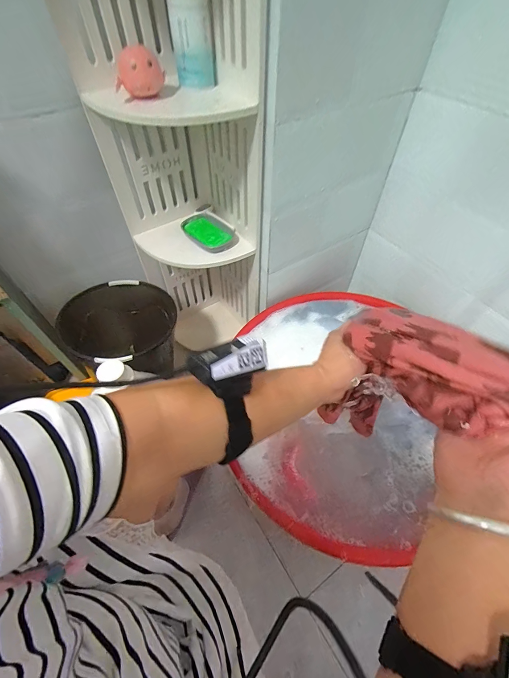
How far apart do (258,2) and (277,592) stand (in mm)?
951

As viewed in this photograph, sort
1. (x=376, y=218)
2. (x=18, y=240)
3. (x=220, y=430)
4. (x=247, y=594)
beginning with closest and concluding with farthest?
(x=220, y=430), (x=247, y=594), (x=18, y=240), (x=376, y=218)

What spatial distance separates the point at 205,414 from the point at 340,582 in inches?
22.87

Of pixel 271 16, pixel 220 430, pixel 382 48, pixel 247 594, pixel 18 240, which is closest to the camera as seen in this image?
pixel 220 430

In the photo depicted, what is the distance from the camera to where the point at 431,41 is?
0.512 m

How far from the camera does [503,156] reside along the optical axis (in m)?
0.521

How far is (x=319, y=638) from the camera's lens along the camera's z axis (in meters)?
0.544

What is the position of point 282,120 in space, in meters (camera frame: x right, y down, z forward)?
(0.043, -0.337, 0.466)

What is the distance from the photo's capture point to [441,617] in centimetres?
18.7

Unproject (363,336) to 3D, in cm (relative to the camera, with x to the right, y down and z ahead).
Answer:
(11.9, -0.2, 32.9)

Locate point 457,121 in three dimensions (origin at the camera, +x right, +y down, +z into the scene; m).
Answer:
(0.375, -0.400, 0.555)

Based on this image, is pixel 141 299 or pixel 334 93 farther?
pixel 141 299

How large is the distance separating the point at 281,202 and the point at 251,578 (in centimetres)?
75.3

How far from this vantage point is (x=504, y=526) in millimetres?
200

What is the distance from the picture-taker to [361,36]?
1.421 ft

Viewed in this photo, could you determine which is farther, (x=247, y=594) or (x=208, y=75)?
(x=247, y=594)

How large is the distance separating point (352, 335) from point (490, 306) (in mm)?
481

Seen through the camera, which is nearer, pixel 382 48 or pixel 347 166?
pixel 382 48

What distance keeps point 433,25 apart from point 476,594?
29.66 inches

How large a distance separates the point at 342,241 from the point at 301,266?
13.7 centimetres

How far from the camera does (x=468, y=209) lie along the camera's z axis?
1.984 feet

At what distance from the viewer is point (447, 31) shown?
0.511 m

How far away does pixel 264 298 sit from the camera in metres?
0.762
